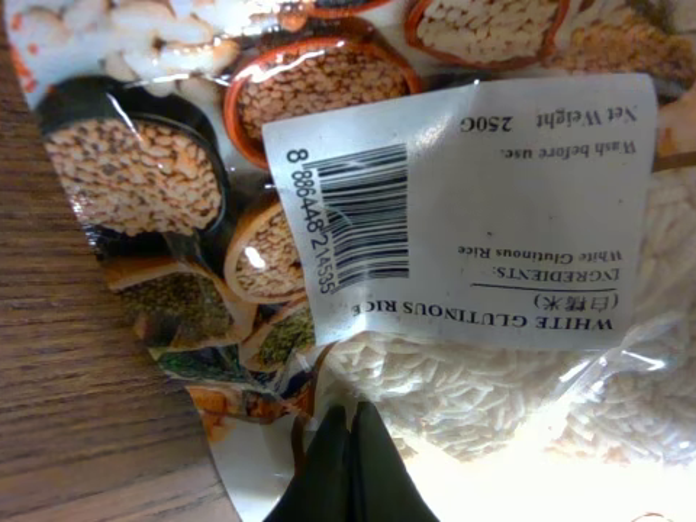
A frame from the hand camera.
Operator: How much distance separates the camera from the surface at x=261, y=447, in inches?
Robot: 3.6
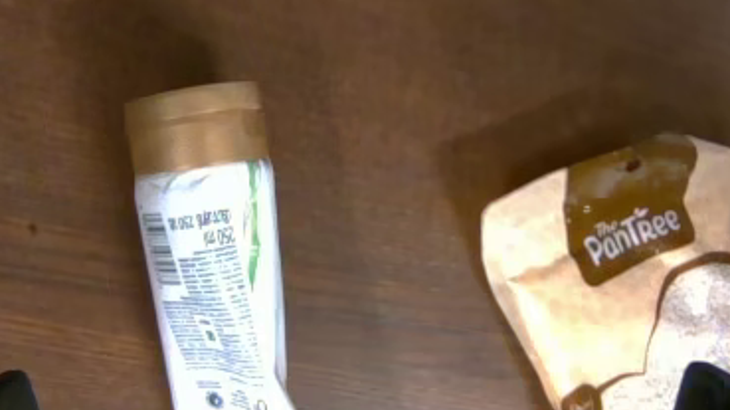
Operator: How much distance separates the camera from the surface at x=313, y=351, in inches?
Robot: 10.8
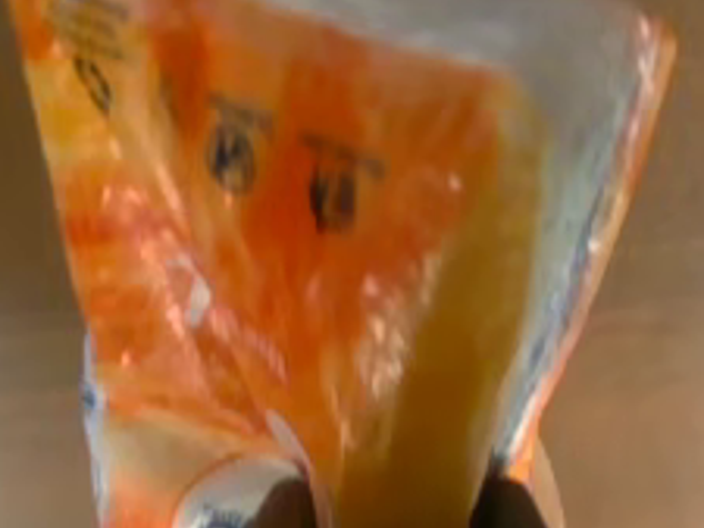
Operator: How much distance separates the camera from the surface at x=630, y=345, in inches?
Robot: 11.3
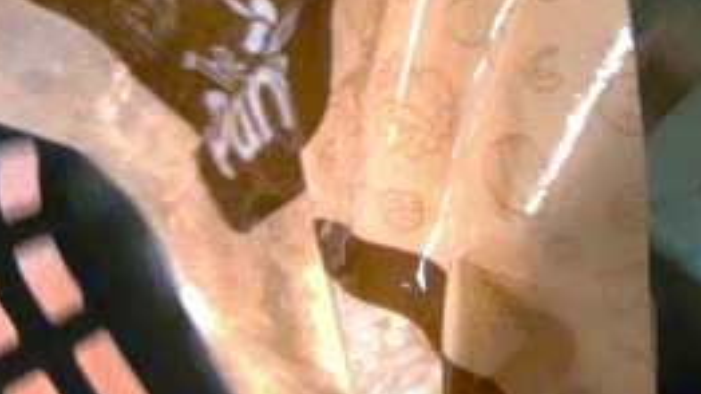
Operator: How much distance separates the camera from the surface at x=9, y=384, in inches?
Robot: 8.5
